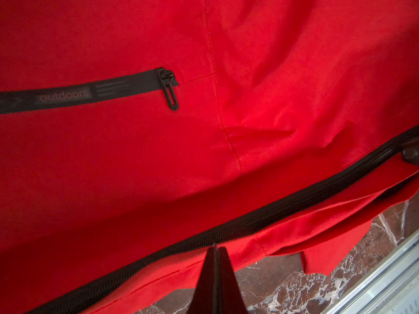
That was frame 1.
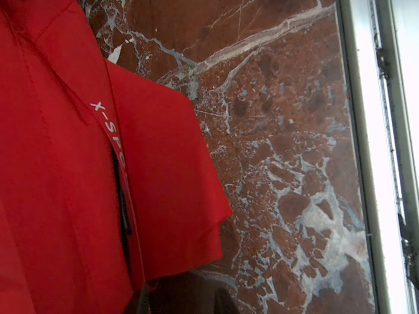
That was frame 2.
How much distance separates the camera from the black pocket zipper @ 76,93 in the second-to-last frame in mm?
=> 140 mm
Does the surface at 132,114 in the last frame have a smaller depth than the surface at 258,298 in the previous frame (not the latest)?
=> Yes
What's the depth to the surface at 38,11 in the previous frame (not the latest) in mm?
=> 124 mm
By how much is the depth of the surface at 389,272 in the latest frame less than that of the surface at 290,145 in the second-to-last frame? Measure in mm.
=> 23 mm
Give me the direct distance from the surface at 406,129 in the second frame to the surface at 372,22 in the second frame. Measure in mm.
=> 56 mm
